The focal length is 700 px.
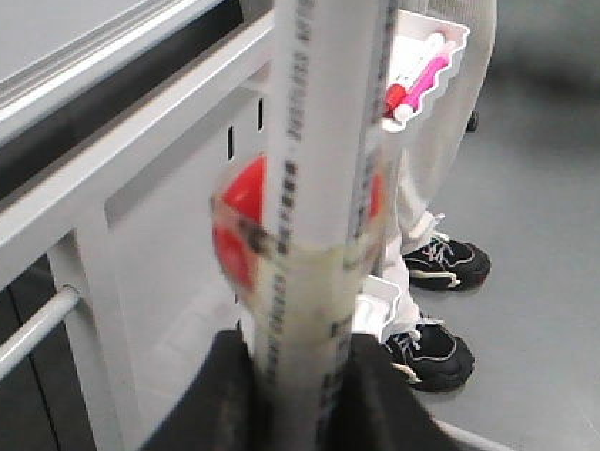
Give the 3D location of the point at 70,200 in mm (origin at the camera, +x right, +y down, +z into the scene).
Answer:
(-94, -10, 289)

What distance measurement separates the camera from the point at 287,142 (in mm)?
90

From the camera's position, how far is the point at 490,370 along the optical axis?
1182 millimetres

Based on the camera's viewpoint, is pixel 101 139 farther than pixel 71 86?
Yes

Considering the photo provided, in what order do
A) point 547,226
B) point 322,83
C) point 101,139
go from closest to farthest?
point 322,83, point 101,139, point 547,226

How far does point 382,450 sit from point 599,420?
116.1cm

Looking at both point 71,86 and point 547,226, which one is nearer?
point 71,86

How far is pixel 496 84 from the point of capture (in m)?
1.942

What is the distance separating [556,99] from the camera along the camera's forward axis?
1.887 metres

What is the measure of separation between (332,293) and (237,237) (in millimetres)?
18

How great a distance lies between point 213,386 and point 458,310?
1.228m

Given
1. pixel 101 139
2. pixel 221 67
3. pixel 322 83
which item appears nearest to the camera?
pixel 322 83

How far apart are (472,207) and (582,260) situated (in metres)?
0.243

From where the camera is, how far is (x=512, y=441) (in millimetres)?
1080

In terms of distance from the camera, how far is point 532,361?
1.197 metres

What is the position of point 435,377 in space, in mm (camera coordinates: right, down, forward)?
(214, 239, 1132)

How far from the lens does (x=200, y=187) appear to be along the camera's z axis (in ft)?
1.344

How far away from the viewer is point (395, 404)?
0.298 ft

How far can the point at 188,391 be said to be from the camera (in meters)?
0.092

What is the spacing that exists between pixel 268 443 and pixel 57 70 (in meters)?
0.199

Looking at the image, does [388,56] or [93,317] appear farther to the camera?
[93,317]

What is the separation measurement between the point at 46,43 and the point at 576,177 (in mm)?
1532

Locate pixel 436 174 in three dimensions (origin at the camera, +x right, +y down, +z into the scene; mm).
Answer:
(227, -84, 1161)
